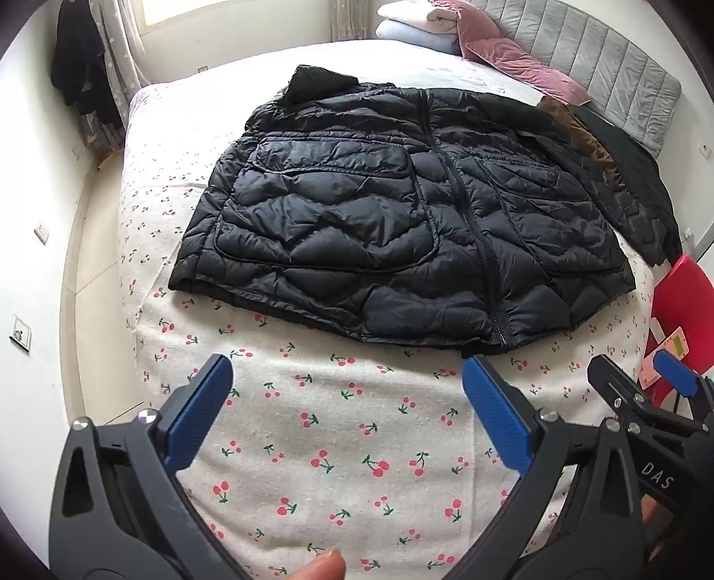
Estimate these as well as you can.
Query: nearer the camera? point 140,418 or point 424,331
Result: Point 140,418.
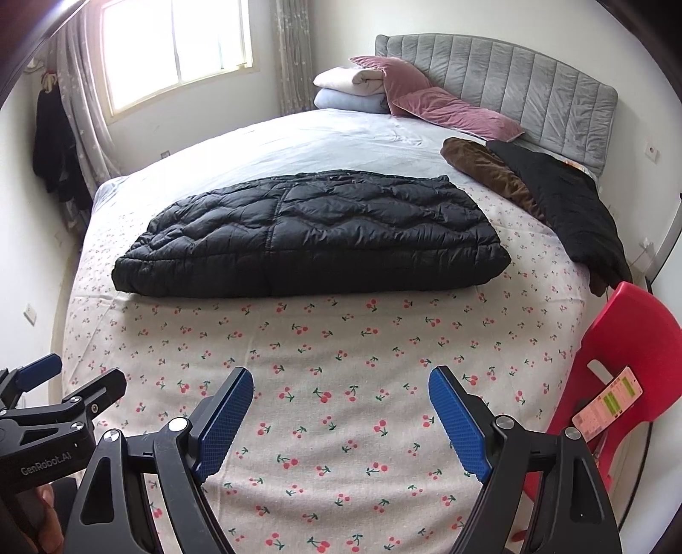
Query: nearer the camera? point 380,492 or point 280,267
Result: Point 380,492.
